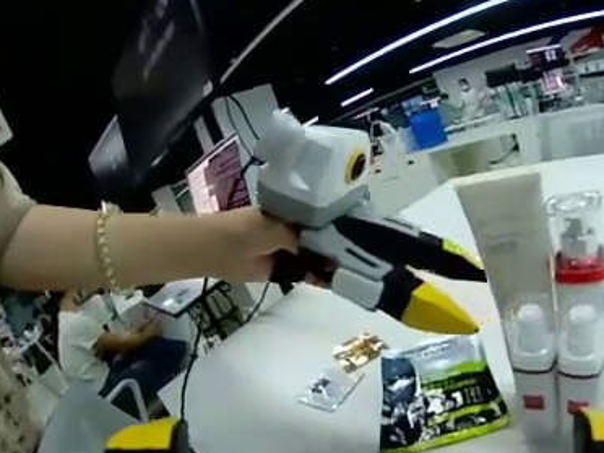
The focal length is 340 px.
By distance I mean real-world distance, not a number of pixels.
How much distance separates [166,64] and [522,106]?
525.1cm

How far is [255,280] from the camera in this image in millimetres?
278

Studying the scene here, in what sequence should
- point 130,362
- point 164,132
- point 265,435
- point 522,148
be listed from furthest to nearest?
1. point 522,148
2. point 130,362
3. point 164,132
4. point 265,435

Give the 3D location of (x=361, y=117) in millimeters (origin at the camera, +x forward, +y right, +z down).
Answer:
(5668, 955, -1908)

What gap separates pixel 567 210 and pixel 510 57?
6.044 m

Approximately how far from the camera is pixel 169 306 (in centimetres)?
62.1

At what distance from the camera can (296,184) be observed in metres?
0.232

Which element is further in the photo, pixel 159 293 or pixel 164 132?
pixel 159 293

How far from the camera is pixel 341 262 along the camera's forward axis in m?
0.224

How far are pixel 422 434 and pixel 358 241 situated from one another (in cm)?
17.6

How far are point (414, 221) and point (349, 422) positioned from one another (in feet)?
2.153

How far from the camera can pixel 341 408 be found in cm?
32.3

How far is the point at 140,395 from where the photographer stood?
4.026 feet

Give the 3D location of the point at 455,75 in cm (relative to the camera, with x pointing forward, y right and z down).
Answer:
(506.0, 247.2, -271.1)

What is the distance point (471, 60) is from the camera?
4822 mm

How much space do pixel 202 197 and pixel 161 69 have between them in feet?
1.226

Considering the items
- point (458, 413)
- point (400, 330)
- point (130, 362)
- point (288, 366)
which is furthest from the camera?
point (130, 362)

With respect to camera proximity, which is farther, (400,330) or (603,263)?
(400,330)

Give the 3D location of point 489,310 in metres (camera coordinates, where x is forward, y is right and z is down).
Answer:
(0.357, 0.224, 0.100)

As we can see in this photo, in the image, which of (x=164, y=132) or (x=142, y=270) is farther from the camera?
(x=164, y=132)

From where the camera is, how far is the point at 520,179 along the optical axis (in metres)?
0.176

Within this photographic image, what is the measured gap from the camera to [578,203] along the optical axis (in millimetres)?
152

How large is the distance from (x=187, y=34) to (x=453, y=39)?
18.823 feet
